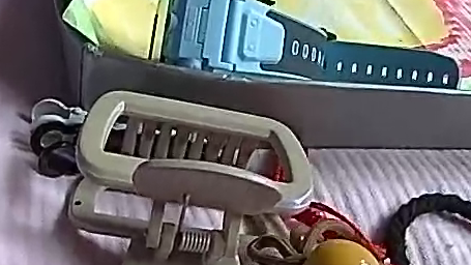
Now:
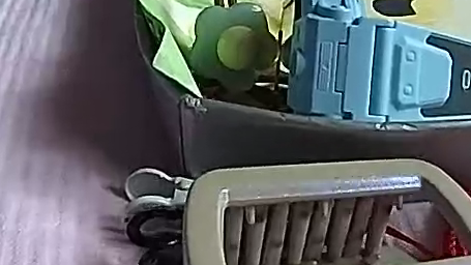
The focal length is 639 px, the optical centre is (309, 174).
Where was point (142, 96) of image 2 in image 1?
[52, 46]
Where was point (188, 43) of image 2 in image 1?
[91, 10]
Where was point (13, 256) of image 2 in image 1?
out of view
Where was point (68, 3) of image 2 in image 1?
out of view
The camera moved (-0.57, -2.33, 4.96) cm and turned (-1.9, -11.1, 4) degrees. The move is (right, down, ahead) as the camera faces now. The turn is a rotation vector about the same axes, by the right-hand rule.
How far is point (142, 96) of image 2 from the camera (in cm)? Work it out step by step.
In image 1: (52, 46)
Lens distortion: too large to triangulate
Depth: about 17.0 cm
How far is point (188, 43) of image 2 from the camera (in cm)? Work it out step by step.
In image 1: (91, 10)
Lens distortion: too large to triangulate
Depth: about 16.2 cm
